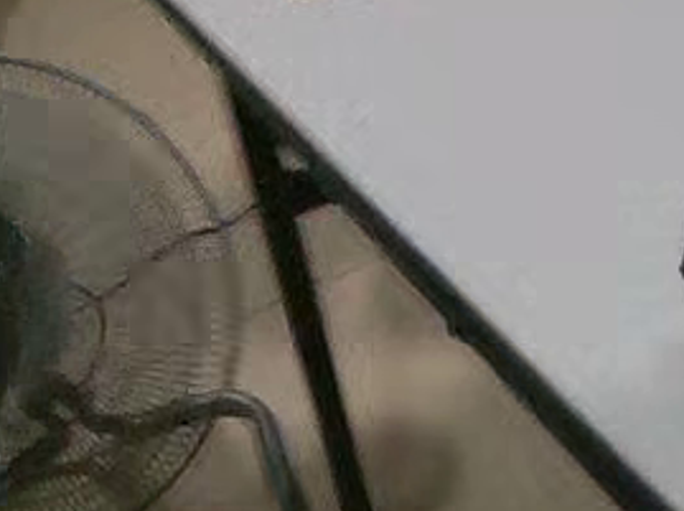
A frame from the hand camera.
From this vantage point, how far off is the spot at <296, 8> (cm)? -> 36.9
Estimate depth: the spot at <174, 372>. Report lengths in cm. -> 90.7
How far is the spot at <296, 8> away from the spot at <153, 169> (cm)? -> 49.7
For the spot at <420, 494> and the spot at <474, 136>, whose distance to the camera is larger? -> spot at <420, 494>
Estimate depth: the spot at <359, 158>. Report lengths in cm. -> 29.0
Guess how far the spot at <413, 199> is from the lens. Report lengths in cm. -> 27.0
